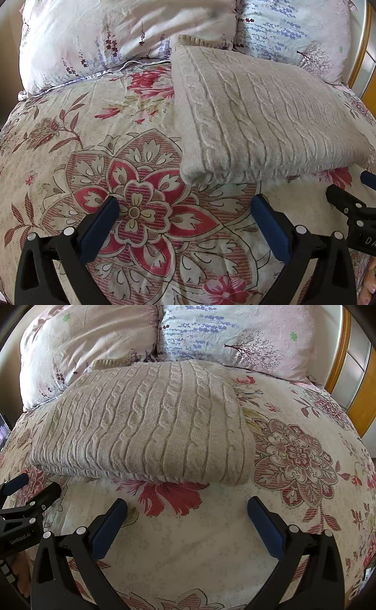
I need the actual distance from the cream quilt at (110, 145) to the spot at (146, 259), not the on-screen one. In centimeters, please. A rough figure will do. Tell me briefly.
My estimate is 11 cm.

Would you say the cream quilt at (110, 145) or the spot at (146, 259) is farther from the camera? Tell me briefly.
The cream quilt at (110, 145) is farther.

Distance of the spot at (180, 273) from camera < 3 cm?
No.

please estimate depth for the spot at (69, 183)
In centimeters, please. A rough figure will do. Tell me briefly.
11 cm from the camera.

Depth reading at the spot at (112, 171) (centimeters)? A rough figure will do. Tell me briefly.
12 cm from the camera.

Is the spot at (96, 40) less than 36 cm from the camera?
Yes.

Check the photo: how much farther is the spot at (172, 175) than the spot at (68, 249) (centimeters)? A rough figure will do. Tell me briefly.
I'd say 8 cm.

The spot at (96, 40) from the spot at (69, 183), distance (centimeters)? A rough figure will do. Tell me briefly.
Somewhere around 23 cm.

